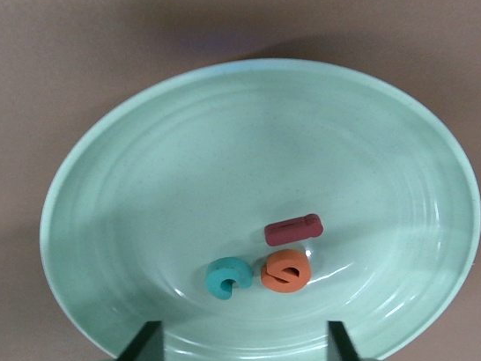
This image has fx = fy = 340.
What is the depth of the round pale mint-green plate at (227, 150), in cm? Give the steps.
Actual size ≈ 18.6 cm
Opposite edges: (41, 225), (479, 225)
Size in pixels = 479 - 41 = 438 px
Distance from the camera = focal length · actual size / size in pixels = 340 · 18.6 / 438 = 14.4 cm
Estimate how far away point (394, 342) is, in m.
0.198
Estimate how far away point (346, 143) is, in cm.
14.4
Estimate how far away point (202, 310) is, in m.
0.190
